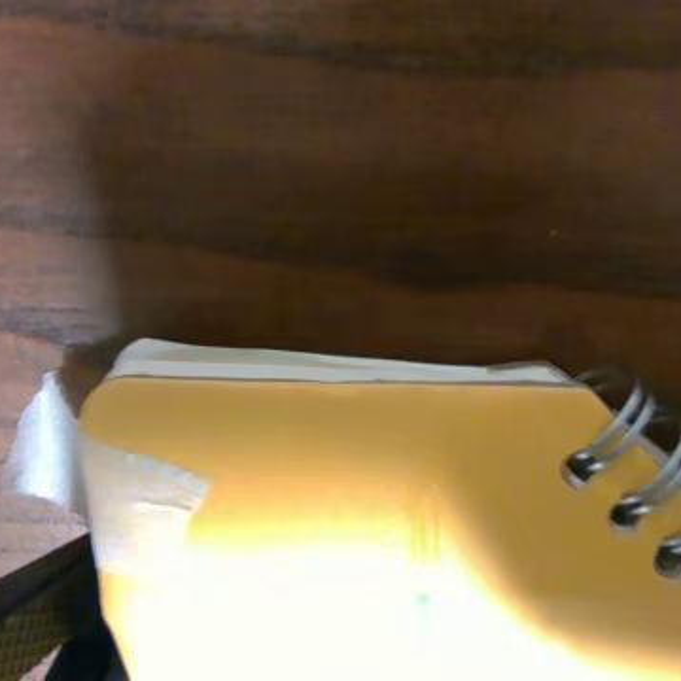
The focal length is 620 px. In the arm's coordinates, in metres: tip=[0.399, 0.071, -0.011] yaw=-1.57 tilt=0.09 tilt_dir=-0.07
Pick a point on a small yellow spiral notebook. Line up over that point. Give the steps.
Small yellow spiral notebook: pixel (371, 519)
Where the gripper would land: (433, 563)
Offset right in the image ≈ -0.007 m
Offset up in the image ≈ 0.021 m
Image right, in the arm's axes = (cos(yaw), sin(yaw)) = (cos(-1.57), sin(-1.57)) = (0.001, -1.000)
Image up, in the arm's axes = (-sin(yaw), cos(yaw)) = (1.000, 0.001)
Move = offset right × image right + offset up × image up = -0.007 × (0.001, -1.000) + 0.021 × (1.000, 0.001) = (0.021, 0.007) m
New position = tip + move = (0.399, 0.071) + (0.021, 0.007) = (0.420, 0.078) m
Length of the move = √(0.021² + 0.007²) = 0.022 m
Lined up before the move (within 0.02 m)? 0.022 ≥ 0.02, so no
